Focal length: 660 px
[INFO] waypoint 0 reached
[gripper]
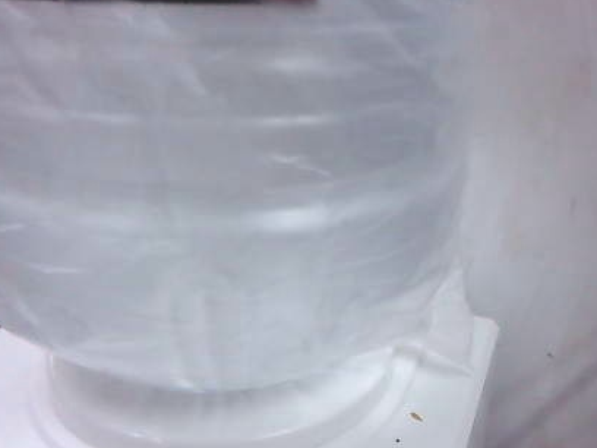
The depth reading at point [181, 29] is 8.4 inches.
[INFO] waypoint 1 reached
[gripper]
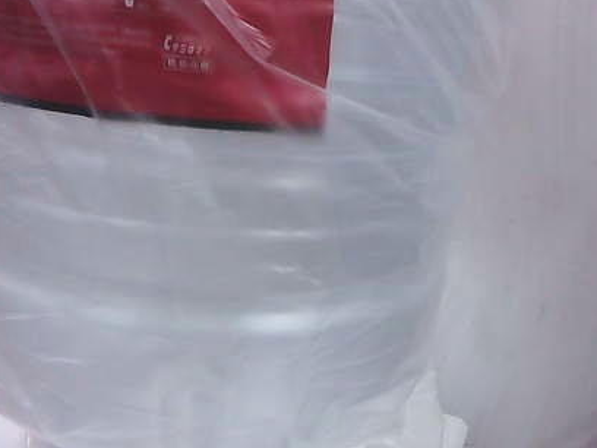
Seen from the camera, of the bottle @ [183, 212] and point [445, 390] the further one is point [445, 390].
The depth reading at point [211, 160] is 9.3 inches.
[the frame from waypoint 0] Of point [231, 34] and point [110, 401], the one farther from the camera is point [110, 401].
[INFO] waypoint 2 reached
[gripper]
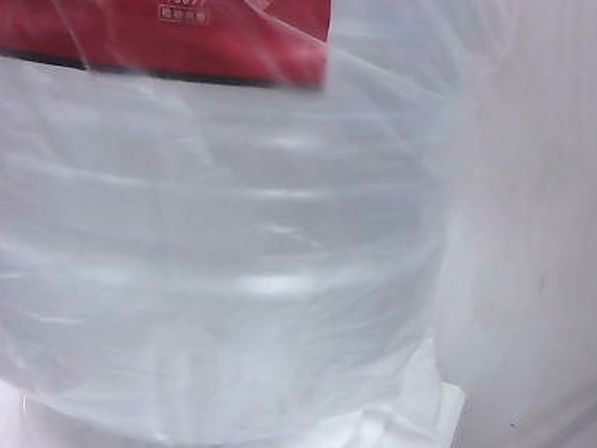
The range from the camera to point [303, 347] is 10.9 inches.
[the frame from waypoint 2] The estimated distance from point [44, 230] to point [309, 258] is 3.8 inches.
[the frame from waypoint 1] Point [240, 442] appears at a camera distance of 11.4 inches.
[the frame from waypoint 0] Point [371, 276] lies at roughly 10.7 inches from the camera.
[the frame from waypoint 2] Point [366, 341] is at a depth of 11.5 inches.
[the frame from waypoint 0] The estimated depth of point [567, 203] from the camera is 16.6 inches.
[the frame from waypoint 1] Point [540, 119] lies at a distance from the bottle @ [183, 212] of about 10.5 inches.
